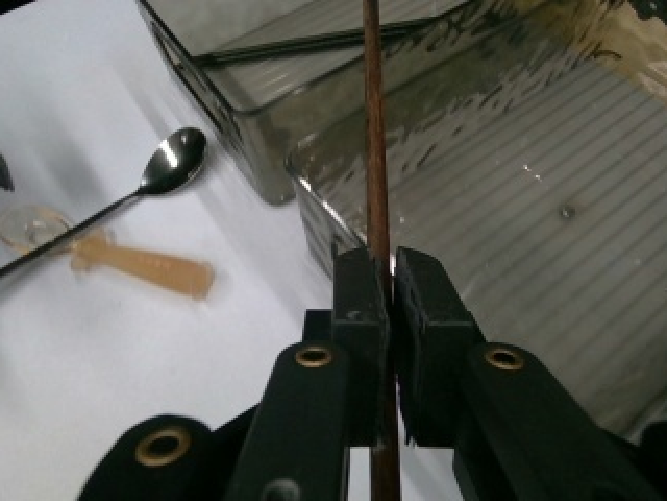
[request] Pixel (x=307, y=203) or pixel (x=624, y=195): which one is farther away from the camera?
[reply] Pixel (x=624, y=195).
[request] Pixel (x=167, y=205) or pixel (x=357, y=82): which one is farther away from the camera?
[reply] Pixel (x=167, y=205).
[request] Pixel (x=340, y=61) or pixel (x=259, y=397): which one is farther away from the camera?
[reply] Pixel (x=340, y=61).
